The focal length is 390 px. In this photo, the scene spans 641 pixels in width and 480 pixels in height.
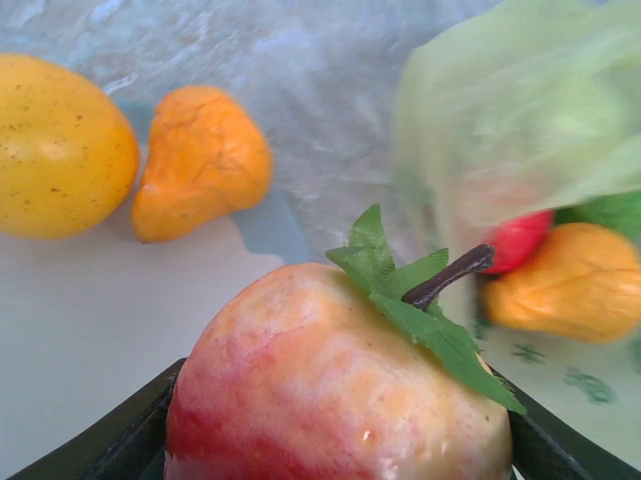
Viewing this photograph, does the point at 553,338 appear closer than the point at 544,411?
No

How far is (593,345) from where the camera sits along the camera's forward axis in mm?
257

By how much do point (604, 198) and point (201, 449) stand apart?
28.1 centimetres

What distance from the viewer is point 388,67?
333mm

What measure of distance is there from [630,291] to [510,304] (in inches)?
2.29

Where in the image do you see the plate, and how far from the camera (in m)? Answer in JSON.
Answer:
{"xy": [80, 329], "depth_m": 0.187}

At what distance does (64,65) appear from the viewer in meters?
0.256

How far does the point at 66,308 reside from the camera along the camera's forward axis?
0.623 feet

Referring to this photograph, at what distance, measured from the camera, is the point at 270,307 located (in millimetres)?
75

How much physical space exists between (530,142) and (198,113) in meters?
0.138

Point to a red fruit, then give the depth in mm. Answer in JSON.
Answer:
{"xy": [522, 243], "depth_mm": 223}

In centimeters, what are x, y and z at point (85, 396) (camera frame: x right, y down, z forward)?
(-10.6, 7.0, 17.6)

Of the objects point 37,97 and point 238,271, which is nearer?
point 37,97

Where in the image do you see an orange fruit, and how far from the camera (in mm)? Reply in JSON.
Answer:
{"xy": [571, 280], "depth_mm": 215}

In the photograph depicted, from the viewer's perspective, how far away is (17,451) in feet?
0.531

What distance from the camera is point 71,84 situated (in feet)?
0.539

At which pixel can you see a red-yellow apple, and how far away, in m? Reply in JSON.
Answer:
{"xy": [321, 391], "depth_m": 0.062}

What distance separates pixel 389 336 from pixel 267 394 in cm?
2.4

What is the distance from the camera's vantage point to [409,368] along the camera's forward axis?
0.067 m

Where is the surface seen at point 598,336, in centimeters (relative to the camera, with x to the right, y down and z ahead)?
(15.5, 5.3, 21.5)

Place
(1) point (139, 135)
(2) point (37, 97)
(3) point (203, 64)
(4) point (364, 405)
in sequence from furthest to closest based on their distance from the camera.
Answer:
(3) point (203, 64) > (1) point (139, 135) > (2) point (37, 97) > (4) point (364, 405)
